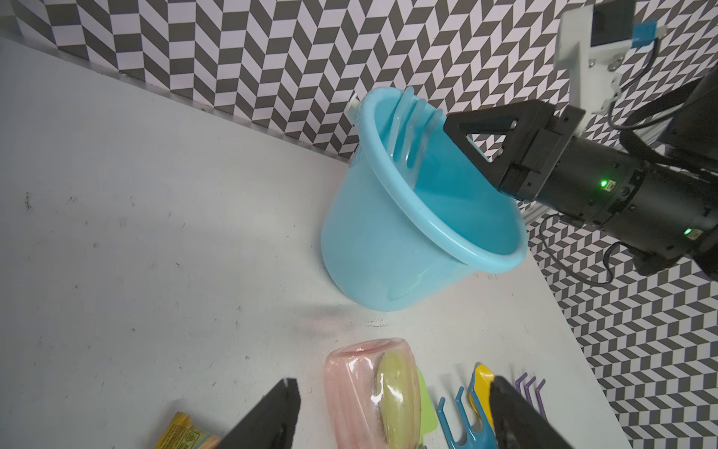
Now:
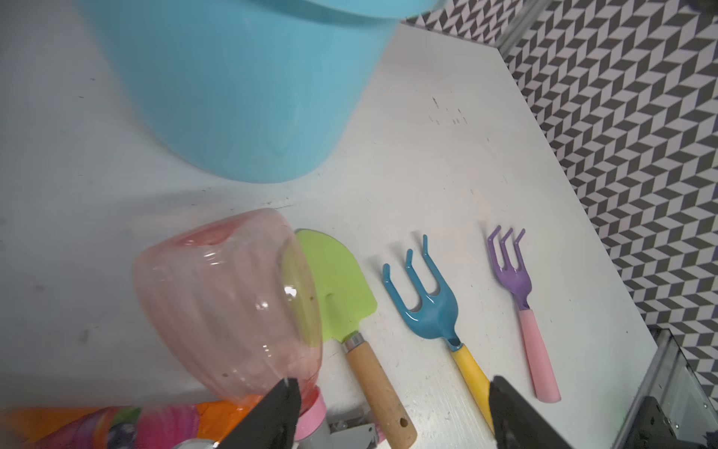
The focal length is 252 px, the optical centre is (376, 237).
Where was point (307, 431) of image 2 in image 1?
out of view
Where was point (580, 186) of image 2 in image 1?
[586, 346]
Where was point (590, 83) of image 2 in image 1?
[589, 265]
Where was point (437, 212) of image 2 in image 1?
[478, 350]
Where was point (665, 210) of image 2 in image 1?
[663, 387]
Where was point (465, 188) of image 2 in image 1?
[497, 334]
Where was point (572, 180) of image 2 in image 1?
[579, 338]
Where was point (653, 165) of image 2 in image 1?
[647, 345]
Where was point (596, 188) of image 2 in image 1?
[601, 352]
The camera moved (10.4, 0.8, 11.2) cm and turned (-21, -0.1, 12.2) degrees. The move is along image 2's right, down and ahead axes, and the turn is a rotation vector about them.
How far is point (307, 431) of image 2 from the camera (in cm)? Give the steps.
In image 1: out of view, so can't triangulate
Depth ≈ 16.9 cm
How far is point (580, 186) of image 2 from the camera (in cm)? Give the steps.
In image 1: (586, 346)
Lens distortion: small, but non-square pixels can throw off triangulation
Depth ≈ 59.3 cm
